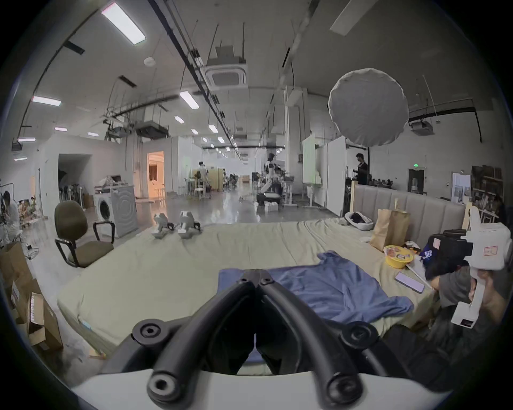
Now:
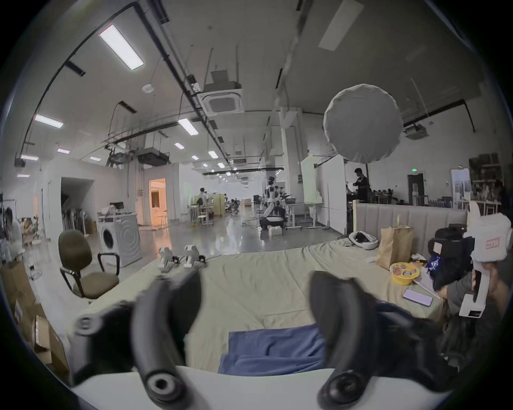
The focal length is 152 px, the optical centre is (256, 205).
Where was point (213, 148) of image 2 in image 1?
[214, 122]
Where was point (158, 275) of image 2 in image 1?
[152, 240]
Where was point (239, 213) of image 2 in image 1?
[237, 188]
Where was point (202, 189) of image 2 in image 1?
[201, 163]
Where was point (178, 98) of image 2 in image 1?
[180, 72]
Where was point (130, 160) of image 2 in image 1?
[129, 133]
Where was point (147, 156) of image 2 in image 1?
[146, 129]
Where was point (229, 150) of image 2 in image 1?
[230, 126]
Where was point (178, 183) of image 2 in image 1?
[177, 156]
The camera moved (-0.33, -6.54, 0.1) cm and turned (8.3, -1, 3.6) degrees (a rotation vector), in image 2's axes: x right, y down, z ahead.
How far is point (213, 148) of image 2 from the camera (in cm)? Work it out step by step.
In image 1: (214, 122)
Lens distortion: too large to triangulate
Depth by eye ≈ 752.8 cm
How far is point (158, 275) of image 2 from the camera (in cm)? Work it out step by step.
In image 1: (152, 240)
Lens distortion: too large to triangulate
Depth by eye ≈ 83.6 cm
